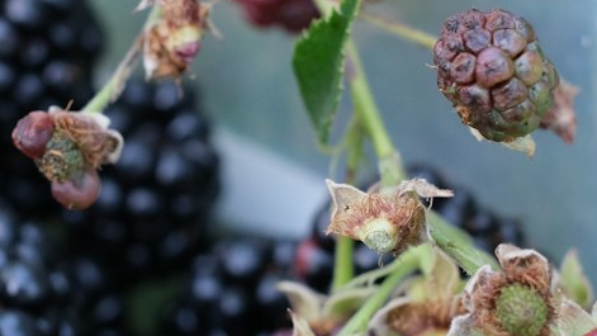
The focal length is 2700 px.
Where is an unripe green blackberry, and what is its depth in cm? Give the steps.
Location: (494, 74)
Edges: (459, 13), (529, 131)
Size in the image = sqrt((529 - 459)^2 + (131 - 13)^2) = 137 px
Real size: about 1.3 cm
Depth = focal length * real size / size in the image = 2700 * 1.3 / 137 = 25.6 cm
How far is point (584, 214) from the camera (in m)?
0.300
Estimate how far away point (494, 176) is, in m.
0.316
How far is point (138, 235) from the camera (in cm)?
33.1
